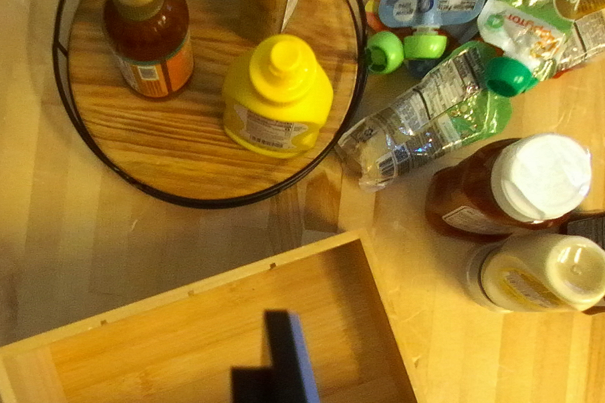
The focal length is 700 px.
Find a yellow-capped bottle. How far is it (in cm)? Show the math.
Pixel: (277, 90)
Edges: (225, 77), (328, 112)
Size in the image = sqrt((328 - 225)**2 + (112 - 77)**2) = 109 px
Physical size ~ 6.9 cm
Distance from the camera = focal length * physical size / size in the image = 700 * 6.9 / 109 = 44.3 cm
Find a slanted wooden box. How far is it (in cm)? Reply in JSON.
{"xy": [117, 381], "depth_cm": 56.2}
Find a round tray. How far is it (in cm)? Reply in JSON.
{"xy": [161, 143], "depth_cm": 55.2}
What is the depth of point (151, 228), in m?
0.575
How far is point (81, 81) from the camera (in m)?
0.557
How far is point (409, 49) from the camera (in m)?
0.544
